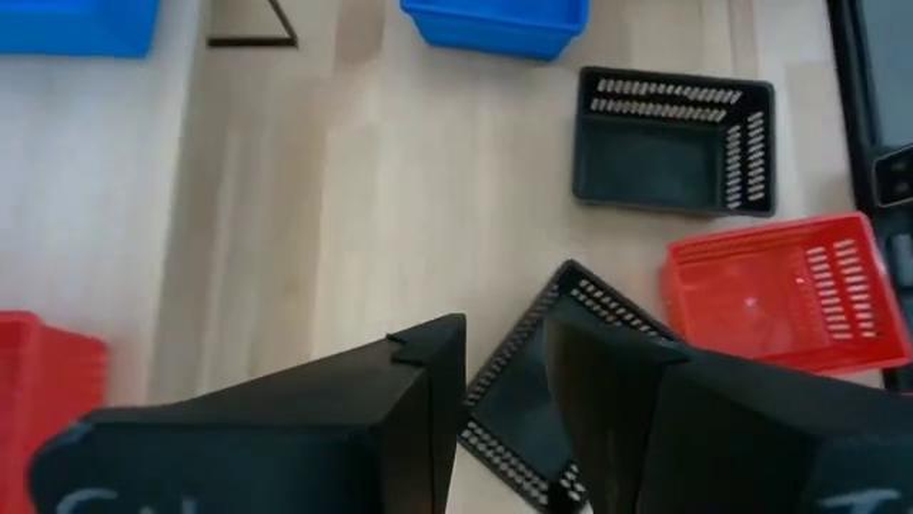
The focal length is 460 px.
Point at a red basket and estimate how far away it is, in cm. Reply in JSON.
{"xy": [778, 293], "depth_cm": 39.8}
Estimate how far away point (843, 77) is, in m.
0.448
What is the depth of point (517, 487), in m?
0.343
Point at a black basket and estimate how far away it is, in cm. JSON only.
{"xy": [674, 147], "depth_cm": 42.9}
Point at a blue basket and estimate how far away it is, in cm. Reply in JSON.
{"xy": [515, 27], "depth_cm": 40.1}
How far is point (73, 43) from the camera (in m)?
0.410
